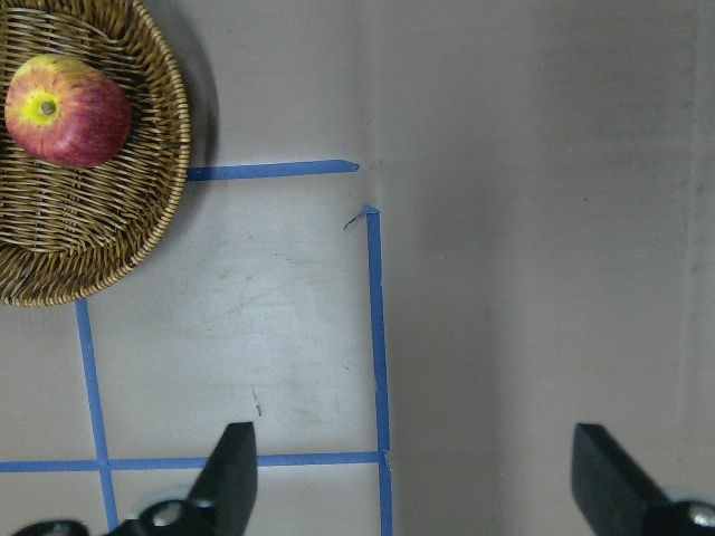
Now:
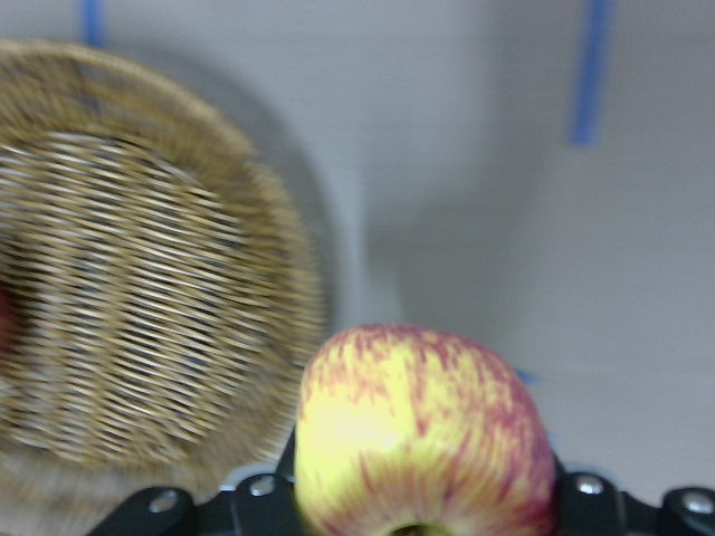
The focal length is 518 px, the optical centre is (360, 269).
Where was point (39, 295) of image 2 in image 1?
out of view
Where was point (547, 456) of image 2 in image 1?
on the gripper
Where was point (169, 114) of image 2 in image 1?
out of view
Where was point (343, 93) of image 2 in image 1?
out of view
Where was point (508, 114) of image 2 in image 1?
out of view
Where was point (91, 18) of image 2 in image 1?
out of view
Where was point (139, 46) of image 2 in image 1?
out of view
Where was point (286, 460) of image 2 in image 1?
on the gripper
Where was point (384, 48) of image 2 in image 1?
out of view
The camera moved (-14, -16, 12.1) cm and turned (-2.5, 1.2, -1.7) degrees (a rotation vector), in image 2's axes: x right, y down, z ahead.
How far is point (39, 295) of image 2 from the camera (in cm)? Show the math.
Same point in image 1: out of view, so can't triangulate
Estimated depth ~ 25.3 cm
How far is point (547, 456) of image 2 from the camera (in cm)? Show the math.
Same point in image 1: it moves with the camera, so can't triangulate
Estimated depth ~ 11.4 cm
